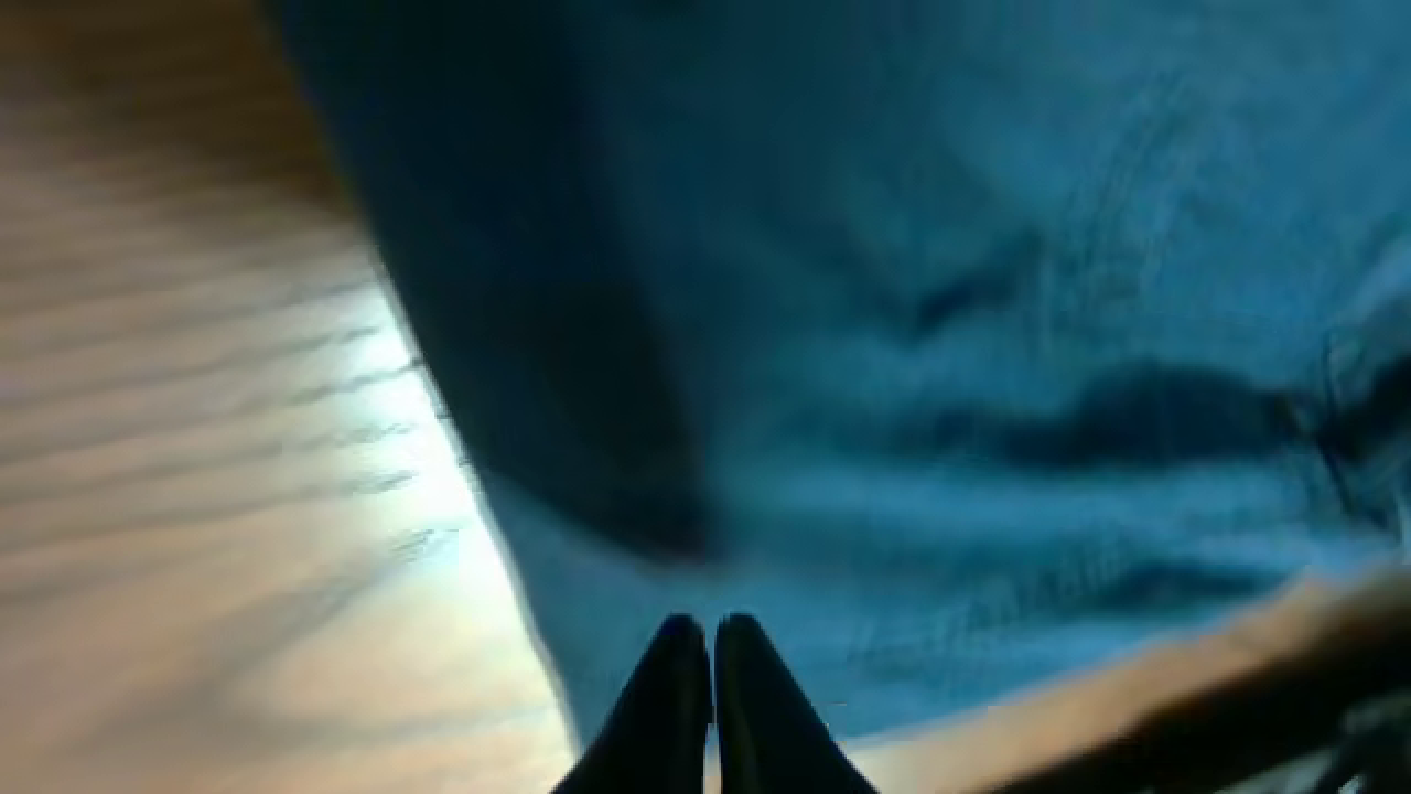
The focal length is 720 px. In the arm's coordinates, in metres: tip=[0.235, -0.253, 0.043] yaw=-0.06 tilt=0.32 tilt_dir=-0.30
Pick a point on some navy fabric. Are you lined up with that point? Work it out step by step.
Navy fabric: pixel (898, 283)
Going straight down, the gripper lands at: (624, 440)
Gap right in the image ≈ 0.053 m
Gap up in the image ≈ 0.027 m
Image right, in the arm's axes = (cos(yaw), sin(yaw)) = (cos(-0.06), sin(-0.06)) = (0.998, -0.060)
Image up, in the arm's axes = (-sin(yaw), cos(yaw)) = (0.060, 0.998)
Move = gap right * image right + gap up * image up = 0.053 * (0.998, -0.060) + 0.027 * (0.060, 0.998) = (0.055, 0.024) m
New position = tip + move = (0.235, -0.253) + (0.055, 0.024) = (0.290, -0.229) m
Distance to move = sqrt(0.055^2 + 0.024^2) = 0.060 m
Lined up (within 0.02 m)? 0.060 >= 0.02, so no
